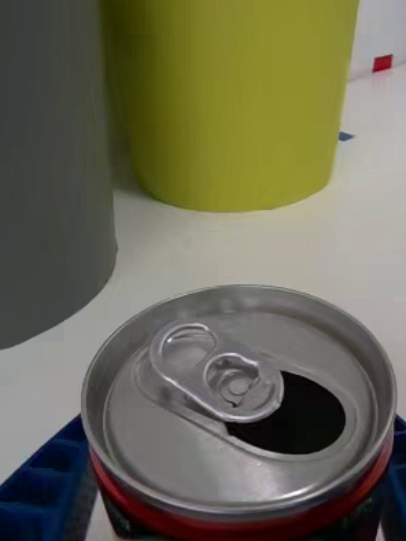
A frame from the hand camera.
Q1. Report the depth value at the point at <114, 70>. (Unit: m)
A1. 0.353

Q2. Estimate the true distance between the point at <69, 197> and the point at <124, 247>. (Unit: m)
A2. 0.090

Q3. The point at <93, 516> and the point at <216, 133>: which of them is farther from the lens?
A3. point at <216, 133>

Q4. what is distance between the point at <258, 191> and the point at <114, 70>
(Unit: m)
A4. 0.123

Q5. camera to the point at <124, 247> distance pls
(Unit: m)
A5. 0.342

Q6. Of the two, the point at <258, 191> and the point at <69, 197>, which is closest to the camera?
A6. point at <69, 197>

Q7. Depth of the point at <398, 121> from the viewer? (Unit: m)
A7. 0.513

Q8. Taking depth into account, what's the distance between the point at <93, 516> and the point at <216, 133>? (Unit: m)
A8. 0.235

